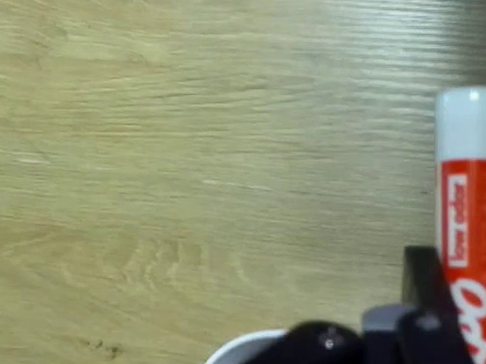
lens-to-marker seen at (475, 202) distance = 0.159 meters.
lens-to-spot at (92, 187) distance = 0.451 meters.
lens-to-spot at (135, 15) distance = 0.448 meters.
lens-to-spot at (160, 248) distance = 0.436 meters.
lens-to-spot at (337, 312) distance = 0.400 meters.
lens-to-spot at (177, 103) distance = 0.437 meters.
